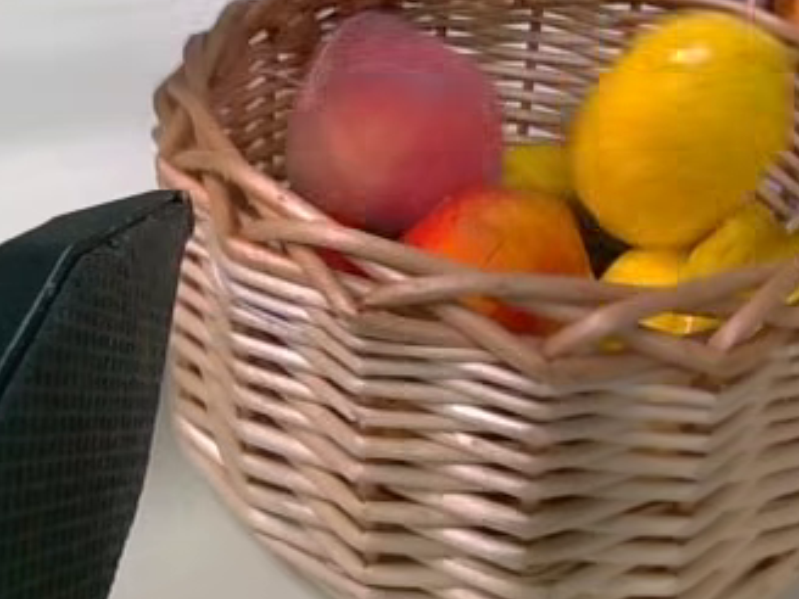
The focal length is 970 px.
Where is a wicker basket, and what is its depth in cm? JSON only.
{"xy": [598, 493], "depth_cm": 18.2}
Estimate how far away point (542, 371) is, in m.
0.165
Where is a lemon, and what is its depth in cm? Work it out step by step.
Position in the image: (683, 127)
Endpoints: (595, 217), (773, 40)
Apparent size = sqrt((773 - 595)^2 + (217 - 40)^2) = 251 px
Actual size ≈ 7.0 cm
Distance = focal length * actual size / apparent size = 970 * 7.0 / 251 = 27.1 cm
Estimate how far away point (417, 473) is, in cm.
19.1
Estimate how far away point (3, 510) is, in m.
0.062
